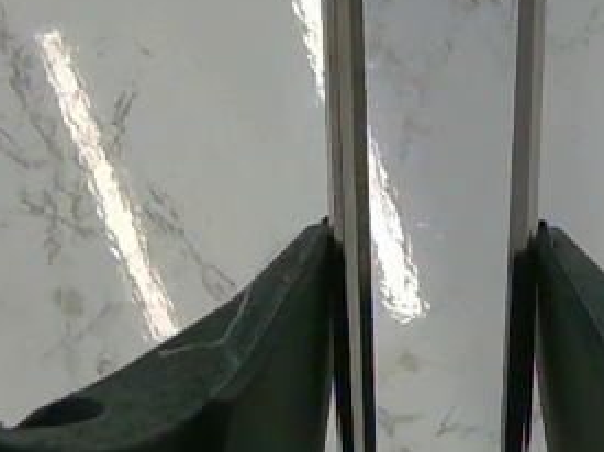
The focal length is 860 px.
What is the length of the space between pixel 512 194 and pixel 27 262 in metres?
0.19

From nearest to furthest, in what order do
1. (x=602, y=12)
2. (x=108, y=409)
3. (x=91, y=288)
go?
(x=108, y=409), (x=602, y=12), (x=91, y=288)

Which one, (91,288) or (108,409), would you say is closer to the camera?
(108,409)

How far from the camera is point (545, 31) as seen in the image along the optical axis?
238 millimetres

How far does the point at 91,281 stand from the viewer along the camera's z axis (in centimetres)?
34.3

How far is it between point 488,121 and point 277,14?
0.07 meters

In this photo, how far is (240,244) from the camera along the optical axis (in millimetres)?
311

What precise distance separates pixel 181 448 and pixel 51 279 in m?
0.30

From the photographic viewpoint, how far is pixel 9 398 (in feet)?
1.27

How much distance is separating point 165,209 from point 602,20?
16.5 centimetres

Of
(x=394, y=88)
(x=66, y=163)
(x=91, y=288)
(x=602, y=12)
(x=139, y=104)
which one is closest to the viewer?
(x=602, y=12)

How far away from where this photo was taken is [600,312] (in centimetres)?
9.9

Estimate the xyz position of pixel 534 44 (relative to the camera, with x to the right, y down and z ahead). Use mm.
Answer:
(67, -52, 239)

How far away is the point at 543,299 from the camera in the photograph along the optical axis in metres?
0.12

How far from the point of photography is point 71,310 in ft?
1.16

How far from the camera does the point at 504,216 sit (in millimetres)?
271

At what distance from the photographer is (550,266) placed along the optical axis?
12.1cm

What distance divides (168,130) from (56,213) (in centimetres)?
6.2

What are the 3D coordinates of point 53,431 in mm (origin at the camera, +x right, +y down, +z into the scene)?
(-18, 15, 70)

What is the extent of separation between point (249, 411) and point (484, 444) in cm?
24.8

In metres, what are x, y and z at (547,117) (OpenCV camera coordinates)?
(0.074, -0.032, 0.250)

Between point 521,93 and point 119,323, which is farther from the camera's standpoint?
point 119,323

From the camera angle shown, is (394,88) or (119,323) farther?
(119,323)
